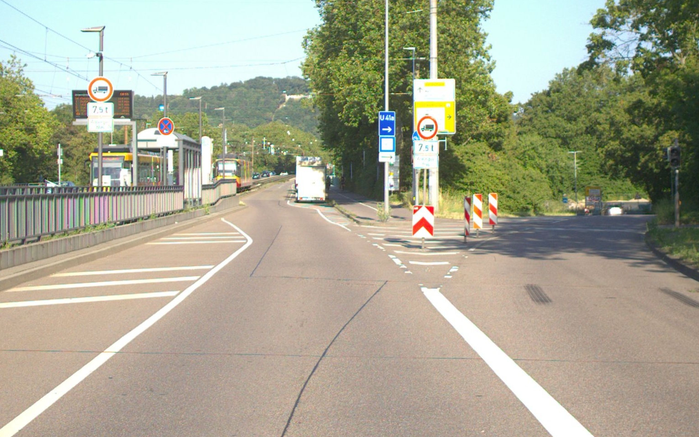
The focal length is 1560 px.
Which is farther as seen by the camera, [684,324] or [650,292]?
[650,292]

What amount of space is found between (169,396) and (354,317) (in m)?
7.31

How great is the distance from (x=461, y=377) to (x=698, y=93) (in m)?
53.4

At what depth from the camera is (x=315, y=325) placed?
57.1 feet

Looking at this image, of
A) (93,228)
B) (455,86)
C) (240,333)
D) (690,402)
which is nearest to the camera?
(690,402)

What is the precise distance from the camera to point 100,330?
1636 centimetres

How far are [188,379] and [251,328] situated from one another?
4467 mm

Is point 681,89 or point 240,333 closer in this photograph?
point 240,333

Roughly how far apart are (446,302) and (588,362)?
7.15 meters

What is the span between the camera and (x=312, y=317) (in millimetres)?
18318

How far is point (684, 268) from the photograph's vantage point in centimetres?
3123

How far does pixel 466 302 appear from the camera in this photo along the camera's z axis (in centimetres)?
2124

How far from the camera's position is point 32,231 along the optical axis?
25419 millimetres

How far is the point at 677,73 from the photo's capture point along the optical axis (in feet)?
221

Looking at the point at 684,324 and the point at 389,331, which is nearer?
the point at 389,331

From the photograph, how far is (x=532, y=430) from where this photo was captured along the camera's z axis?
394 inches

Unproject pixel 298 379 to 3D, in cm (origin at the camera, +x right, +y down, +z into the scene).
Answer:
(-40, 127, 1239)

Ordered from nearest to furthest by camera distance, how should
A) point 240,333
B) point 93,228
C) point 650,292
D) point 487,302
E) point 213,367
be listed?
point 213,367
point 240,333
point 487,302
point 650,292
point 93,228

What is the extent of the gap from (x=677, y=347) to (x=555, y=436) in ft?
20.9

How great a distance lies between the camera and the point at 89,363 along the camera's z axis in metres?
13.2

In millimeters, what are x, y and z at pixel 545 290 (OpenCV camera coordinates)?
(2967, 1090, 23679)

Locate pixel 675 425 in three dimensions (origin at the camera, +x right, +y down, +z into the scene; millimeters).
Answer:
(2151, 1357, 10347)

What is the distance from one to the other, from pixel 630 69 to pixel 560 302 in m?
49.3
